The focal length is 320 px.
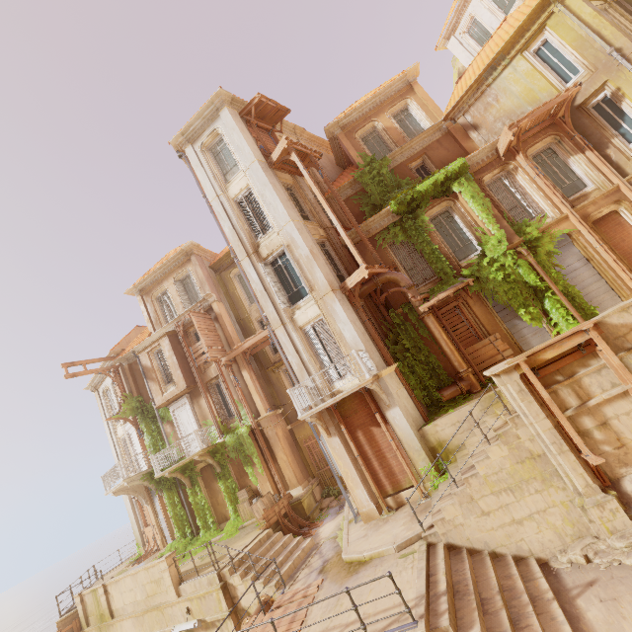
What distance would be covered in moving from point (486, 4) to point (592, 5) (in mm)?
14404

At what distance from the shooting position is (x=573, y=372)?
8.38 metres

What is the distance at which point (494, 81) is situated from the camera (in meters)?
15.9

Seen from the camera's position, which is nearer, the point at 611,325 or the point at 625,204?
the point at 611,325

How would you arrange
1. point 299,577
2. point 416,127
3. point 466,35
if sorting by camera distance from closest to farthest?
1. point 299,577
2. point 416,127
3. point 466,35

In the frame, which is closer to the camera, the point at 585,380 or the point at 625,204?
the point at 585,380

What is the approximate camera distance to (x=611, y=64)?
12.8 metres

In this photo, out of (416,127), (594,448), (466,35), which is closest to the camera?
(594,448)

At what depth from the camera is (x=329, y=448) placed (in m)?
12.7

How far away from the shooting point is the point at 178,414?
20234 mm

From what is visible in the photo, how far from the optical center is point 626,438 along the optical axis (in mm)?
7828

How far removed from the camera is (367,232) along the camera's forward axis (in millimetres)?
15594

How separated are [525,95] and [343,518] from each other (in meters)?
21.2

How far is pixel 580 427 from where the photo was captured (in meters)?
8.16

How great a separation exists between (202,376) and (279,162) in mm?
13435

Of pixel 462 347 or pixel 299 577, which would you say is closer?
pixel 299 577

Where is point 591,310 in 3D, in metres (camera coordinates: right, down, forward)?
(10.83, -0.21, 12.45)

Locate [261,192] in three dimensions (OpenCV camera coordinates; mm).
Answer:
(-2638, -5966, 15211)

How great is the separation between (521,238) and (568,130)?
17.5 ft

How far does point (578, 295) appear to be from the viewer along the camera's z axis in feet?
42.1

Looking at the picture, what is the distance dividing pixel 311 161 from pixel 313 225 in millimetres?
3863

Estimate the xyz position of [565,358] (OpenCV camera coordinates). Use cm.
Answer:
(663, 114, 841)

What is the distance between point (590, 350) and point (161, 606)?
704 inches
